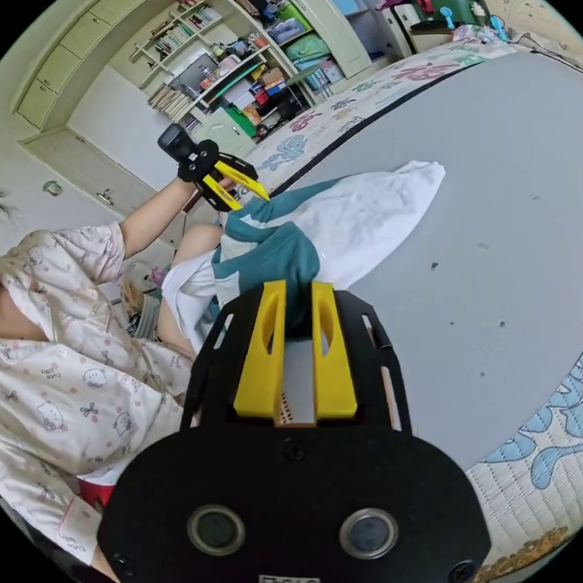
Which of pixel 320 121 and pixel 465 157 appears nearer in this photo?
pixel 465 157

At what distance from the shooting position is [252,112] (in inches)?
113.46

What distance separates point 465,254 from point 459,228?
0.051 metres

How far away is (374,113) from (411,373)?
82.0 cm

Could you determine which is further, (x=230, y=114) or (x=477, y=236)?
(x=230, y=114)

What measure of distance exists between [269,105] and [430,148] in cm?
400.5

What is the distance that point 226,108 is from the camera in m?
2.634

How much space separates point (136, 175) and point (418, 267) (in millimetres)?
5184

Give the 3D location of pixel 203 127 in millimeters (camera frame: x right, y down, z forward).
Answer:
(-1389, -2572, 2603)

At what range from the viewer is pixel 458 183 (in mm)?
297

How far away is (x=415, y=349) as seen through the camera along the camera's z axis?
10.22 inches

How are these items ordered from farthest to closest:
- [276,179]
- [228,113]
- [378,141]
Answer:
1. [228,113]
2. [276,179]
3. [378,141]

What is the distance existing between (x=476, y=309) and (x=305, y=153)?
75.6 cm

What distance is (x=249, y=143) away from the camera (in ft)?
9.932

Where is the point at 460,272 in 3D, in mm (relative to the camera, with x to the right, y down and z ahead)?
(249, -28, 254)

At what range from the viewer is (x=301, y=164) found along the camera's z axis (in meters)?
0.677

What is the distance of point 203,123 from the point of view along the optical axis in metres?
2.558

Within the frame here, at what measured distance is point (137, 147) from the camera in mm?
2966

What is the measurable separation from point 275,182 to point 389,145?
0.421 meters

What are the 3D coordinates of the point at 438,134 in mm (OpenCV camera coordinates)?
(361, -388, 363)

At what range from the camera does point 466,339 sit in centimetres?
22.1

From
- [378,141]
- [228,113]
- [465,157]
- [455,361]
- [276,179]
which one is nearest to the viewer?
[455,361]

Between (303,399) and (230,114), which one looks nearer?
(303,399)
